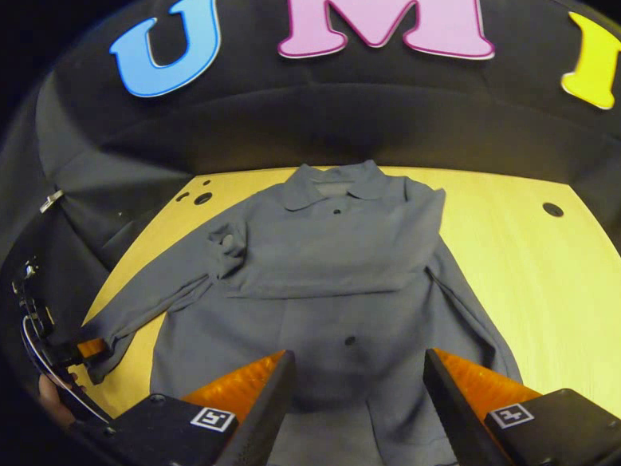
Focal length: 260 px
how far is it point (386, 157) to point (281, 194)
Report lengths in millimeters.
=> Point (386, 157) and point (281, 194) sit about 255 millimetres from each other.
Give an estimate of the distance between point (472, 323) and point (545, 327). Report lengths in millimeters.
=> The distance from point (472, 323) to point (545, 327) is 122 millimetres.
Can you measure point (418, 216) to point (425, 297)? Report lengths in millimeters.
=> A string stretched from point (418, 216) to point (425, 297) would measure 162 millimetres.
Distance to point (418, 216) exceeds distance to point (425, 297) by how much? Report lengths in millimeters.
=> The depth gap between point (425, 297) and the farther point (418, 216) is 96 millimetres.
